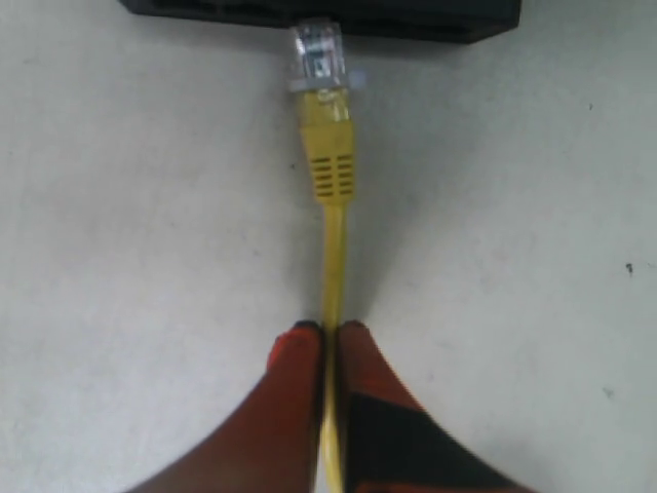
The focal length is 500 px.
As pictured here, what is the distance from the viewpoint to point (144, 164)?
123mm

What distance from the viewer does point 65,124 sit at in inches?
4.67

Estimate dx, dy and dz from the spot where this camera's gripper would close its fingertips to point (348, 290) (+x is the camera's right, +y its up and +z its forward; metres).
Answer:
(0.004, 0.014, 0.017)

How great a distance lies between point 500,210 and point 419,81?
0.137 ft

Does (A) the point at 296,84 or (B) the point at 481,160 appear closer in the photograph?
(A) the point at 296,84

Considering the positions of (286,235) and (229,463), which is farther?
(286,235)

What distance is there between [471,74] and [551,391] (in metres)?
0.095

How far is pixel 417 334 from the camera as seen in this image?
142mm

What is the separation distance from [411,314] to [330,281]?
29 millimetres

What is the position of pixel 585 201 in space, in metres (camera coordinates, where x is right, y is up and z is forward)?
(0.073, 0.006, 0.143)

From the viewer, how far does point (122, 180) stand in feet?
0.403

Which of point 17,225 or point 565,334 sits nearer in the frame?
point 17,225

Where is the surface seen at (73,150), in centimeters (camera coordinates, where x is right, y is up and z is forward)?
(-6.0, 1.7, 12.0)

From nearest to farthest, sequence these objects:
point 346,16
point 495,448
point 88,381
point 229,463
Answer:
point 229,463
point 346,16
point 88,381
point 495,448

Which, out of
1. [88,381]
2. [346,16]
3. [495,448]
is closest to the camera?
[346,16]

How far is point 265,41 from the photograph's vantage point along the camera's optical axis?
0.402ft

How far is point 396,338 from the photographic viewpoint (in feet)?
0.463

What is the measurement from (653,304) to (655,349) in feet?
0.048

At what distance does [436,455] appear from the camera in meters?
0.067

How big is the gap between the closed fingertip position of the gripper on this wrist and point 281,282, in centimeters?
2.5

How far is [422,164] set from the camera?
5.27 inches

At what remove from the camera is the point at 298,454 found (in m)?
0.066

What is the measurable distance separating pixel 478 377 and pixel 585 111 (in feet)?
0.262

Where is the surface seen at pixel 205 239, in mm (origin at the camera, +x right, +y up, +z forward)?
(-31, -4, 128)

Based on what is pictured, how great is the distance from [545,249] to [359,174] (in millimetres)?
58

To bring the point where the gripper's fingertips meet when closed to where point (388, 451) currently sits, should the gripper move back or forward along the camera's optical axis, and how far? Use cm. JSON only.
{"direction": "back", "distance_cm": 5.2}

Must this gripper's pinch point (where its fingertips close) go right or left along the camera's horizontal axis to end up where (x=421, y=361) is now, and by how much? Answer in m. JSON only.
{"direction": "right", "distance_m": 0.025}
